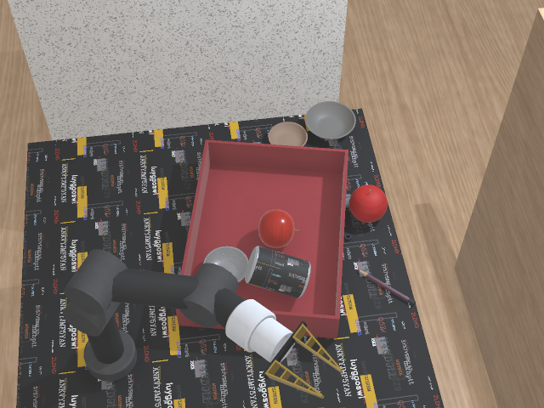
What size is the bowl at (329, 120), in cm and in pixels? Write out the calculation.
Actual span ≈ 11.1 cm
Edges: (305, 120), (355, 120)
Span in pixels = 355 - 305 = 50 px
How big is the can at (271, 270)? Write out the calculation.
Actual span ≈ 11.6 cm
Edges: (248, 263), (308, 281)
Span in pixels = sqrt((308 - 248)^2 + (281 - 263)^2) = 63 px
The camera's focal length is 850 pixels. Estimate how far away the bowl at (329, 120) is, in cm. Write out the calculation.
Depth = focal length * actual span / span in pixels = 850 * 11.1 / 50 = 188.7 cm
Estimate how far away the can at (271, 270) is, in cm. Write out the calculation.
Depth = focal length * actual span / span in pixels = 850 * 11.6 / 63 = 156.5 cm
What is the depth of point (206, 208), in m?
1.758
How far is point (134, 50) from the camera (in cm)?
204.5
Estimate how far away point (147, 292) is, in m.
1.312
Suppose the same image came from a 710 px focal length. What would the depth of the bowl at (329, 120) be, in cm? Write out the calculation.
Depth = focal length * actual span / span in pixels = 710 * 11.1 / 50 = 157.6 cm
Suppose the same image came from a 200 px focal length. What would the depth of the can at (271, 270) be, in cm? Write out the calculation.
Depth = focal length * actual span / span in pixels = 200 * 11.6 / 63 = 36.8 cm
